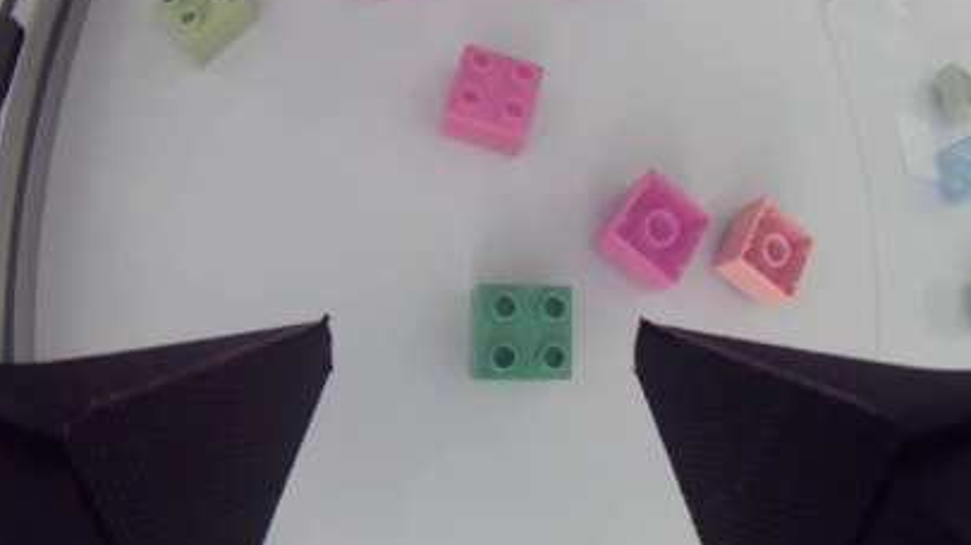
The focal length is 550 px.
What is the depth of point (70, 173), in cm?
17.8
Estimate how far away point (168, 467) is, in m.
0.051
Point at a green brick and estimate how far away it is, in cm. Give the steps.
Location: (522, 328)
Endpoints: (472, 331), (570, 331)
Span in pixels = 570 - 472 = 98 px
True span ≈ 3.2 cm
Distance = focal length * true span / span in pixels = 550 * 3.2 / 98 = 18.0 cm
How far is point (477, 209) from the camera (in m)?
0.202
